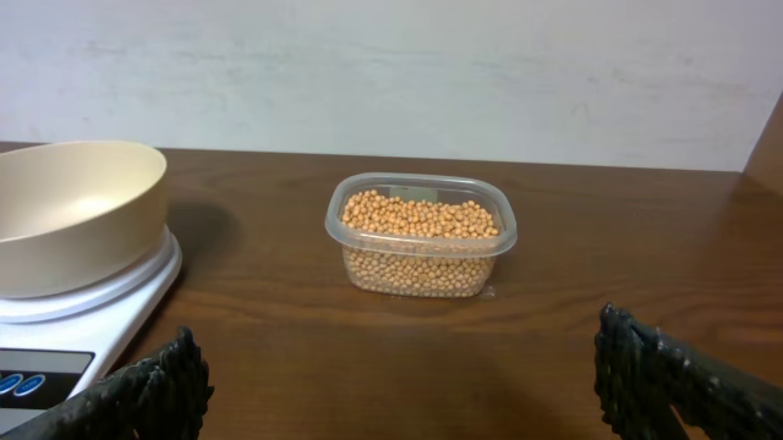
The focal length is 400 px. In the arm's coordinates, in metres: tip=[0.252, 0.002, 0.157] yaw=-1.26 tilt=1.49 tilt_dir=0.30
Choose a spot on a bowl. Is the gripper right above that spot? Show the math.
Bowl: pixel (82, 190)
Going straight down, the gripper lands: below the image
Offset right in the image ≈ -0.281 m
Offset up in the image ≈ 0.267 m
Image right, in the arm's axes = (cos(yaw), sin(yaw)) = (cos(-1.26), sin(-1.26)) = (0.306, -0.952)
Image up, in the arm's axes = (-sin(yaw), cos(yaw)) = (0.952, 0.306)
Move = offset right · image right + offset up · image up = -0.281 · (0.306, -0.952) + 0.267 · (0.952, 0.306) = (0.168, 0.349) m
Goal = tip + move = (0.252, 0.002) + (0.168, 0.349) = (0.420, 0.351) m
Distance to move = √(0.168² + 0.349²) = 0.387 m
Lined up (within 0.02 m)? 0.387 ≥ 0.02, so no
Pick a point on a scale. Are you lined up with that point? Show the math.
Scale: pixel (69, 330)
Going straight down, the gripper lands: below the image
Offset right in the image ≈ -0.217 m
Offset up in the image ≈ 0.137 m
Image right, in the arm's axes = (cos(yaw), sin(yaw)) = (cos(-1.26), sin(-1.26)) = (0.306, -0.952)
Image up, in the arm's axes = (-sin(yaw), cos(yaw)) = (0.952, 0.306)
Move = offset right · image right + offset up · image up = -0.217 · (0.306, -0.952) + 0.137 · (0.952, 0.306) = (0.064, 0.249) m
Goal = tip + move = (0.252, 0.002) + (0.064, 0.249) = (0.316, 0.251) m
Distance to move = √(0.064² + 0.249²) = 0.257 m
Lined up (within 0.02 m)? 0.257 ≥ 0.02, so no
